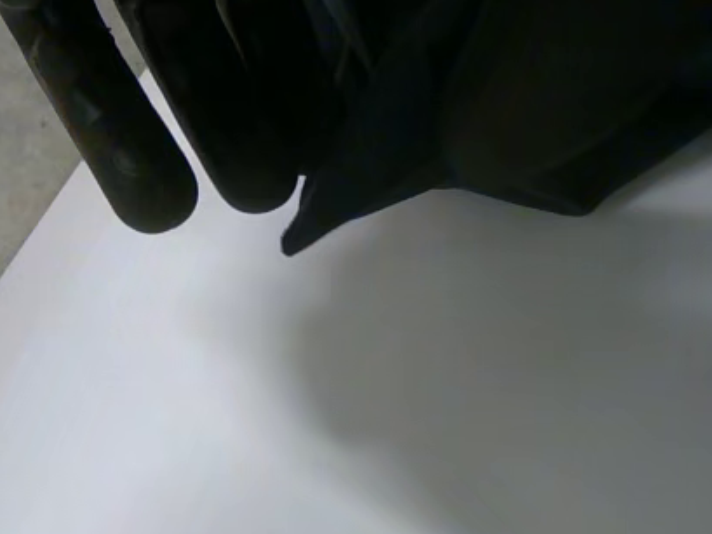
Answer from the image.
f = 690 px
**Question:** Looking at this photo, is the spot at pixel <14, 348> or the spot at pixel <274, 454> farther from where the picture was taken? Return JSON.
**Answer:** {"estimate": "spot at pixel <14, 348>"}

**Question:** What is the distance between the camera and the spot at pixel <261, 512> in cm? Return JSON.
**Answer:** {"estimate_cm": 25.5}

**Question:** I'd like the distance from the camera to the spot at pixel <140, 512>. (Unit: cm) Return JSON.
**Answer:** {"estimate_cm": 28.6}

**Question:** How much more distant from the viewpoint is the spot at pixel <56, 513> than the spot at pixel <298, 508> in cm? Return JSON.
**Answer:** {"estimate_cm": 6.3}

**Question:** What is the depth value of the spot at pixel <209, 324> in cm? Return JSON.
**Answer:** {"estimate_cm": 32.6}

**Question:** Distance between the spot at pixel <56, 513> and the spot at pixel <274, 454> please
(Unit: cm) Return JSON.
**Answer:** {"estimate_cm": 11.9}

